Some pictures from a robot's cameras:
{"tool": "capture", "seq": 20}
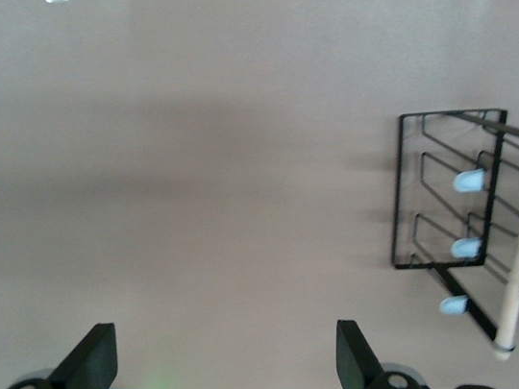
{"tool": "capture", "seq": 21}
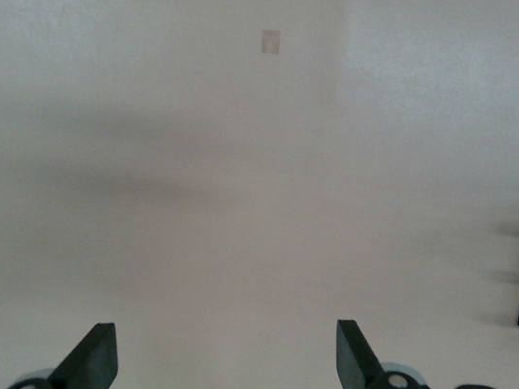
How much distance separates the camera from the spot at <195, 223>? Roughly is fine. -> approx. 570 mm
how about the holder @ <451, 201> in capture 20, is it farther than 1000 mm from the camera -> nope
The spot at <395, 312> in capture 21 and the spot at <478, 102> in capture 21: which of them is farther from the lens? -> the spot at <395, 312> in capture 21
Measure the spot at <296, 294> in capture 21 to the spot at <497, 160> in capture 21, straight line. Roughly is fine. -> approx. 354 mm
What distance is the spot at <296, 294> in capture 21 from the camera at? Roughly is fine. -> approx. 600 mm
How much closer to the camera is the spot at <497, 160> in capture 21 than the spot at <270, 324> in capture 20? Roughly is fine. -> 81 mm
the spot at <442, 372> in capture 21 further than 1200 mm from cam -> nope
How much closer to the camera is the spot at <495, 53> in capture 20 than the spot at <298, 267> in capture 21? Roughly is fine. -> 131 mm
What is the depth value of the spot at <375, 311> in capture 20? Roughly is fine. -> approx. 596 mm
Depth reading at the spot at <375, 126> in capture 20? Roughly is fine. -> approx. 491 mm
